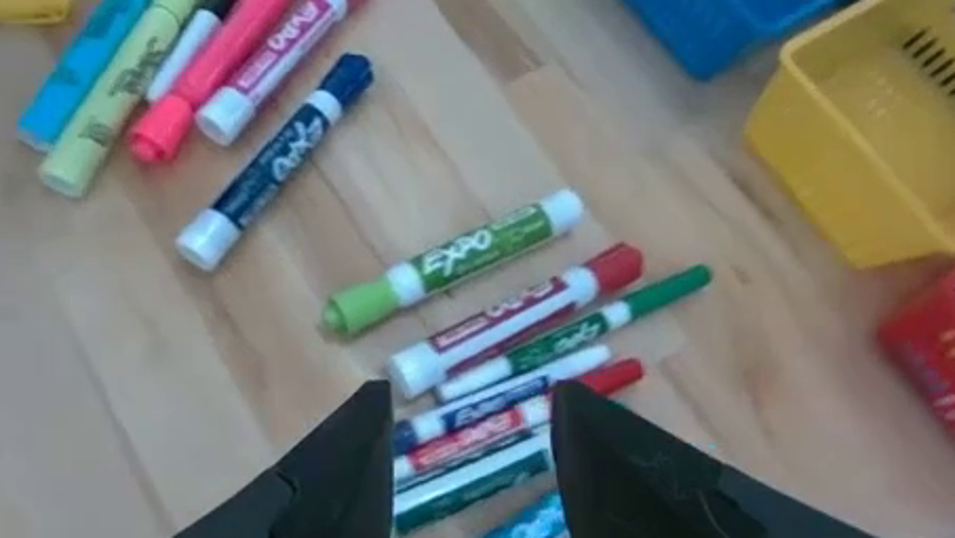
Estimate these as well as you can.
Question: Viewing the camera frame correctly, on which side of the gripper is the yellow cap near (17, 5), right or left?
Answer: left

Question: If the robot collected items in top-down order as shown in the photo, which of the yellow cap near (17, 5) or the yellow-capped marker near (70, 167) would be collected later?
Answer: the yellow-capped marker

